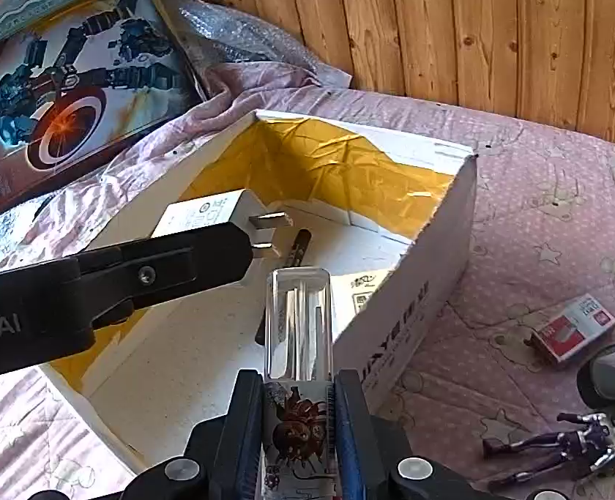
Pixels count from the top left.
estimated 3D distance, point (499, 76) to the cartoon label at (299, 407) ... 59.0 cm.
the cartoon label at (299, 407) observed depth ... 11.0 cm.
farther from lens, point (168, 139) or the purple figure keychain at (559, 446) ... Point (168, 139).
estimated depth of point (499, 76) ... 55.3 cm.
